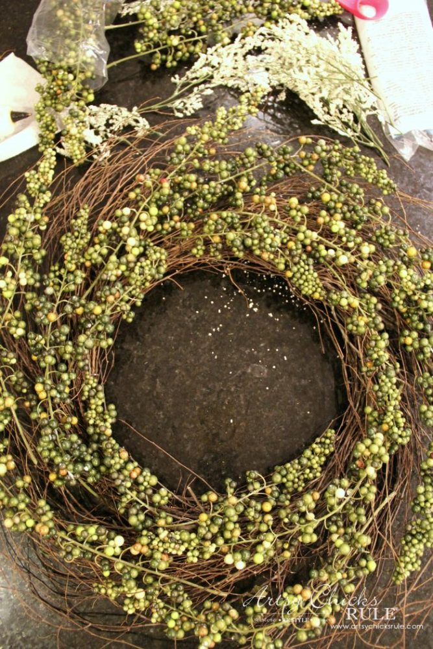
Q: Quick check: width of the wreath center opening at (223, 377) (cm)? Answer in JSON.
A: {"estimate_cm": 24.7}
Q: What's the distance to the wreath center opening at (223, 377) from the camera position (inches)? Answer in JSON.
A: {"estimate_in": 38.5}
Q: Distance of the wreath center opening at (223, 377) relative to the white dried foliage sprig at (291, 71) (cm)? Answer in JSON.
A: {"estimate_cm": 36.4}
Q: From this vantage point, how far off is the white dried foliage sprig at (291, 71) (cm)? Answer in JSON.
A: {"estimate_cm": 98.3}
